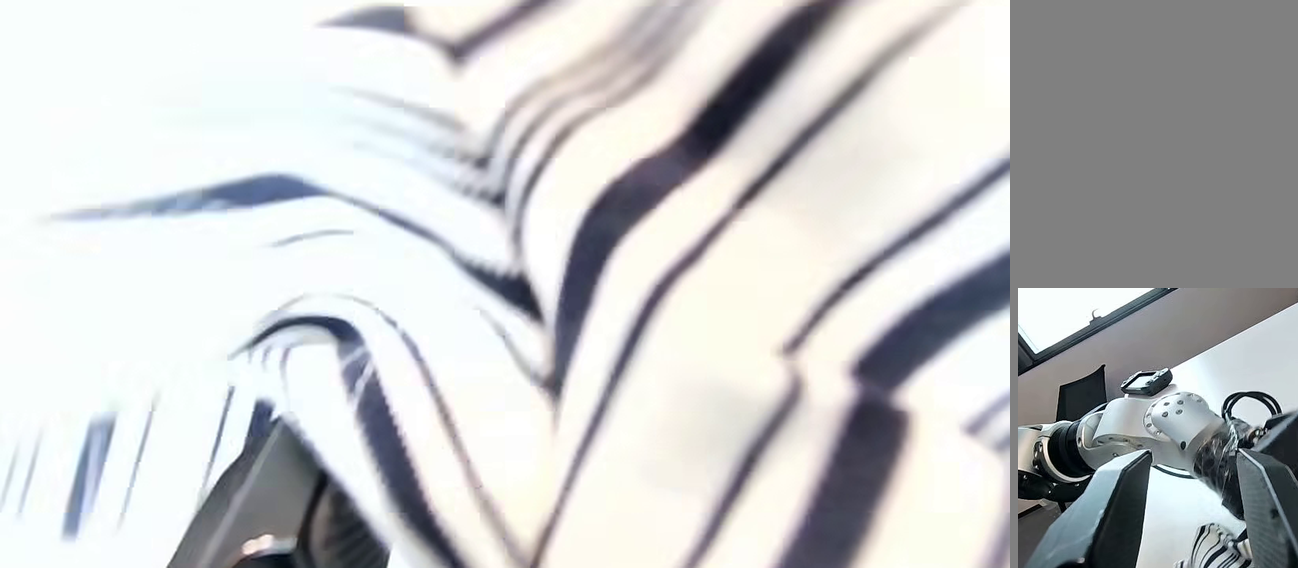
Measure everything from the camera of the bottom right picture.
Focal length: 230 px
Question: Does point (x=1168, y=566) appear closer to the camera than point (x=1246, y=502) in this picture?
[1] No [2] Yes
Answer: [1]

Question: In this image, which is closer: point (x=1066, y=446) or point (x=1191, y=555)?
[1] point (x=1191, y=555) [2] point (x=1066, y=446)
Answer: [1]

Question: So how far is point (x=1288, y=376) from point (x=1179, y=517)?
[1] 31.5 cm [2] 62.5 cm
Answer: [1]

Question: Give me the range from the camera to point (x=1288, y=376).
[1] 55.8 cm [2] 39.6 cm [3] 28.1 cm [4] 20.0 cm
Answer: [2]

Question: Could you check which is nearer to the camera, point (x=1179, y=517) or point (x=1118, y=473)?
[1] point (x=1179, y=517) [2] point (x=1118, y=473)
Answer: [2]

